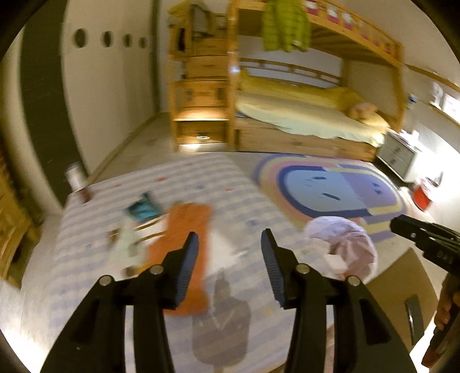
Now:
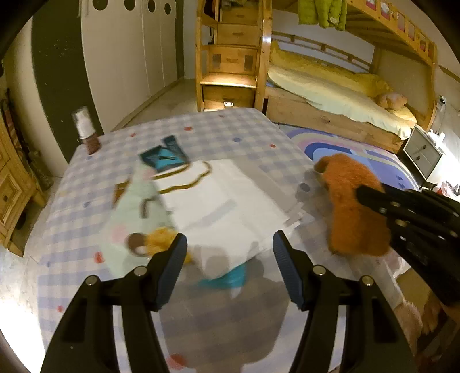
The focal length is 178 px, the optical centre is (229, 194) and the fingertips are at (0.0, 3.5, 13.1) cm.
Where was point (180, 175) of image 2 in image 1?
[156, 225]
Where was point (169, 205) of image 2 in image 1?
[150, 248]
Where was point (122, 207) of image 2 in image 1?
[118, 249]
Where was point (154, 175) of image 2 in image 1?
[137, 226]
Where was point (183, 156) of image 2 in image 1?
[158, 208]
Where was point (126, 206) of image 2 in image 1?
[121, 248]
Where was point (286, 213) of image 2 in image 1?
[235, 245]
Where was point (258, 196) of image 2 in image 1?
[214, 234]
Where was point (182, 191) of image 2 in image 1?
[159, 237]
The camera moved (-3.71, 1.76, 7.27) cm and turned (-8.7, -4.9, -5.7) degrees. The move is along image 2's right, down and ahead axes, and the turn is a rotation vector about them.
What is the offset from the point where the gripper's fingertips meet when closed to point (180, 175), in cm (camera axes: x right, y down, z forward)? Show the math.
Same point in image 1: (156, 225)
Lens distortion: too large to triangulate
Estimated depth ≈ 18.4 cm
Right of the camera = (x − centre x) × depth ÷ focal length = (180 − 229) × 18.4 ÷ 178 = -5.1 cm
Down from the camera = (y − centre y) × depth ÷ focal length = (175 − 194) × 18.4 ÷ 178 = -2.0 cm
Offset = (right, down, depth) − fingertips = (-5.1, -2.0, 18.4) − (0.0, 3.5, 13.1) = (-5.1, -5.5, 5.3) cm
Between the fingers? no
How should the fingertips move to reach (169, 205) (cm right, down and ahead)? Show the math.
Same point in image 1: (150, 248)
Lens distortion: too large to triangulate
Estimated depth ≈ 16.2 cm
Right of the camera ≈ -5.7 cm
Down from the camera ≈ 1.1 cm
Offset = (right, down, depth) − fingertips = (-5.7, 1.1, 16.2) − (0.0, 3.5, 13.1) = (-5.7, -2.4, 3.1) cm
Between the fingers? no
